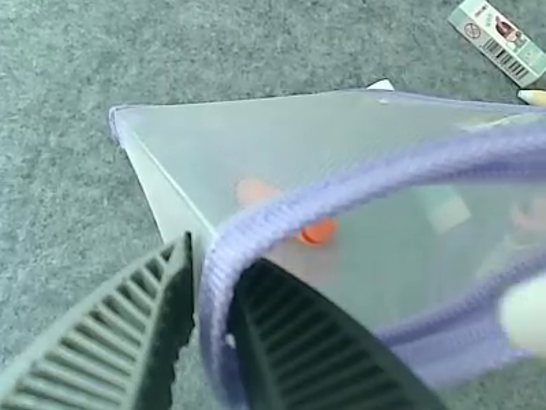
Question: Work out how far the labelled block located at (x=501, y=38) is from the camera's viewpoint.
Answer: 354 mm

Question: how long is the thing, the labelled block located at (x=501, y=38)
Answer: 61 mm

